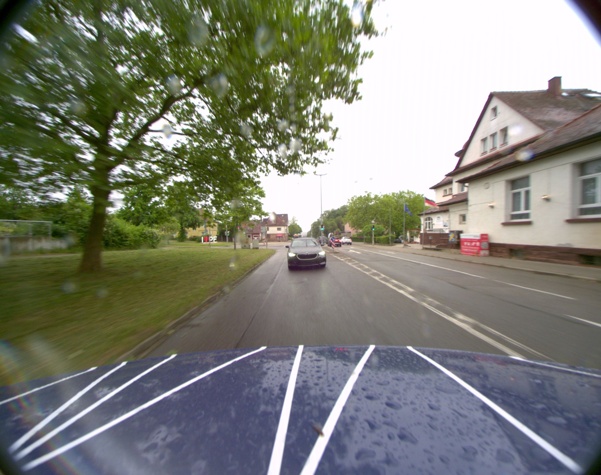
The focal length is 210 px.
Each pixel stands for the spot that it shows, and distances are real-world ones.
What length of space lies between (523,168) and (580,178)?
7.88 ft

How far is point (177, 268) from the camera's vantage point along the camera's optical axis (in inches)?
387

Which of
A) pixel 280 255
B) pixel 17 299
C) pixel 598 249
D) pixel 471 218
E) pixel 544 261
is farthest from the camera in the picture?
pixel 280 255

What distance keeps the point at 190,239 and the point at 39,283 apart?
63.0 meters

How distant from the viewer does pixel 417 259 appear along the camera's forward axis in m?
13.5

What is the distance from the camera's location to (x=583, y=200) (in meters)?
9.15

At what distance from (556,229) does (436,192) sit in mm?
23250

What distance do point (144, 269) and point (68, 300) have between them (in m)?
4.21

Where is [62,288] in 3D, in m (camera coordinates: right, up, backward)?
(-6.67, -1.36, -5.89)

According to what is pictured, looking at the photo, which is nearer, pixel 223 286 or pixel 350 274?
pixel 223 286

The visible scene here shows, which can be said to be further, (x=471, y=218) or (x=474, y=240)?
(x=471, y=218)

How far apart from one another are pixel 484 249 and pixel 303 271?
11795 millimetres

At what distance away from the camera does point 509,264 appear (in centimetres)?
1064

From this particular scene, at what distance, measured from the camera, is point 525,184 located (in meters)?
11.6

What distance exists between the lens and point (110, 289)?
6.05m

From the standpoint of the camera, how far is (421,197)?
48433 millimetres

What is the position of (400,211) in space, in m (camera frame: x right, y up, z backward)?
(21.25, 6.09, -45.57)

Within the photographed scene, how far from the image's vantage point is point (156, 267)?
988 centimetres

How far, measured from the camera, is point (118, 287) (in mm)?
6315

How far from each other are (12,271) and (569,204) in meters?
21.9

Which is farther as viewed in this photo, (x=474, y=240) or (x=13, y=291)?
(x=474, y=240)

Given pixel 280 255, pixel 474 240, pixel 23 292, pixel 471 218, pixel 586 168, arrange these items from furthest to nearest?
pixel 280 255 → pixel 471 218 → pixel 474 240 → pixel 586 168 → pixel 23 292

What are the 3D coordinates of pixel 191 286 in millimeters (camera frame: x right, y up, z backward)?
(-3443, -1460, -6610)
